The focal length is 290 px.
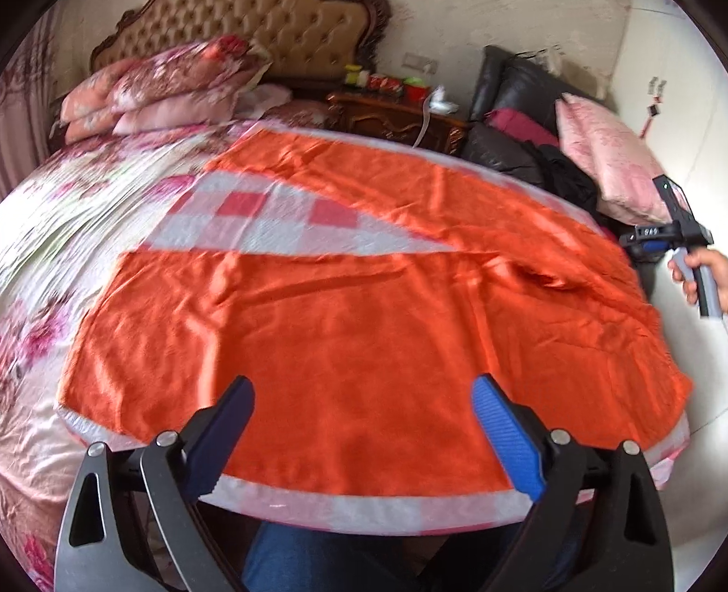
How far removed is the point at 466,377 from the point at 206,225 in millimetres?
280

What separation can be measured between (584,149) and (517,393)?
1037 millimetres

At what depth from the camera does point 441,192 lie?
14.96 inches

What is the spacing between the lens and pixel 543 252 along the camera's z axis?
32.9cm

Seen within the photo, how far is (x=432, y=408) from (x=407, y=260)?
0.138m

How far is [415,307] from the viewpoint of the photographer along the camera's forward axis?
9.20 inches

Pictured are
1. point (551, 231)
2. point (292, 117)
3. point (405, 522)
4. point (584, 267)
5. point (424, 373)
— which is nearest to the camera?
point (405, 522)

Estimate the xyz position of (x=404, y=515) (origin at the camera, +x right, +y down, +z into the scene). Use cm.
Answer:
(2.4, 13.2, 13.4)

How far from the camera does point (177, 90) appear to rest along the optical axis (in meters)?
0.673

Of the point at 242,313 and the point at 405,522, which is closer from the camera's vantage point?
the point at 405,522

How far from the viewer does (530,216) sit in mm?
400

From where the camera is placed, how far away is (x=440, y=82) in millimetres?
1121

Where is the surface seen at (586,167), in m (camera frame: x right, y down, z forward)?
(0.766, -0.447, 0.692)

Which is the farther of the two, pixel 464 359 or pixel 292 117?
pixel 292 117

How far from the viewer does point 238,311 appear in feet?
0.658

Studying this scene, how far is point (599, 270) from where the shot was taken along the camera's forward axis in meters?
0.346

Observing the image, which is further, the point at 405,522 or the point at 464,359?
the point at 464,359

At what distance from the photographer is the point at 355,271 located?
0.247 metres

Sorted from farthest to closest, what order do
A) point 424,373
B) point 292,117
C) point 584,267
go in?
point 292,117
point 584,267
point 424,373

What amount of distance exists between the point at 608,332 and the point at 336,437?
0.347m

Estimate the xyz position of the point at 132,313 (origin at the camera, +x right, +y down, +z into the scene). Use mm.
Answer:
(-186, 13, 175)

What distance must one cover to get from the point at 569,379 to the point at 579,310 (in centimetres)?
10.9

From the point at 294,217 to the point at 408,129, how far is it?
908 millimetres
